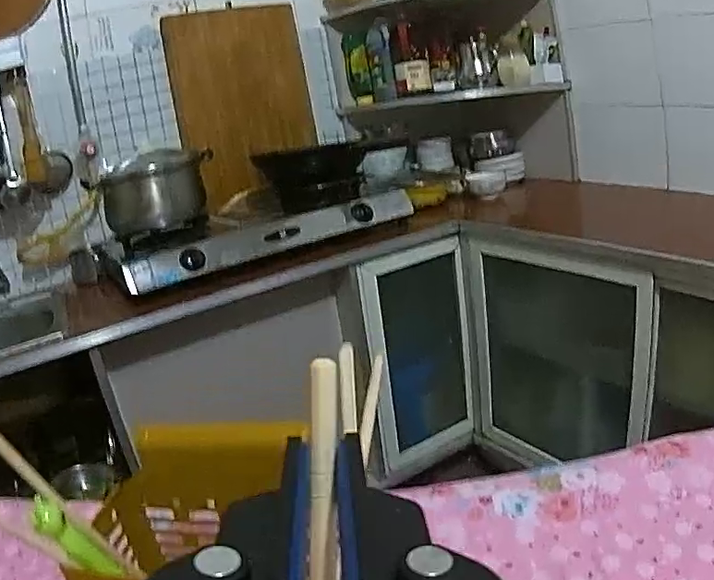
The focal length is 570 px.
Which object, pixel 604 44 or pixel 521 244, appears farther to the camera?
pixel 604 44

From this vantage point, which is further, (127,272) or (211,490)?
(127,272)

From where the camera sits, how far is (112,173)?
1.191 m

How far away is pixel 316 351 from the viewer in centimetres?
133.9

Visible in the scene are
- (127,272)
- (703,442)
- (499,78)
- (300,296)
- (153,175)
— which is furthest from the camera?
(499,78)

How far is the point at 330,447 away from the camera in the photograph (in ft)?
0.397

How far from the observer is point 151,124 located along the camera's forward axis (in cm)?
151.3

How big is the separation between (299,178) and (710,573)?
125.6cm

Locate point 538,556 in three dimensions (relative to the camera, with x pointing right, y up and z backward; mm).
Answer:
(136, -194, -370)

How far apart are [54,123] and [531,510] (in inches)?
58.46

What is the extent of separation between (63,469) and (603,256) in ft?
4.559

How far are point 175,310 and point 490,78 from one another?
45.45 inches

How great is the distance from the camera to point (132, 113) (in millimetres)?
1475

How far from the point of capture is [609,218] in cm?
121.4

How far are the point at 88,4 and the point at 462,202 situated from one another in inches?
48.14

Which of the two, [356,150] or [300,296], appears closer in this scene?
[300,296]

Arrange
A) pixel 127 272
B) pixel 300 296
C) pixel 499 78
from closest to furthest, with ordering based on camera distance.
1. pixel 127 272
2. pixel 300 296
3. pixel 499 78

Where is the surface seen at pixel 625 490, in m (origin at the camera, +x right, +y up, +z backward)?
(0.226, -0.164, -0.415)

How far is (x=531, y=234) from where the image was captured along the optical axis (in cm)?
120.4

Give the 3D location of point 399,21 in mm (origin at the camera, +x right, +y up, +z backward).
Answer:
(141, 831, -1625)

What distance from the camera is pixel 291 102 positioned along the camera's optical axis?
5.599 feet

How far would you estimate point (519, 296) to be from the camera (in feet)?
4.352

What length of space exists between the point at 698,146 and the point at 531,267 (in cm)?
64.3
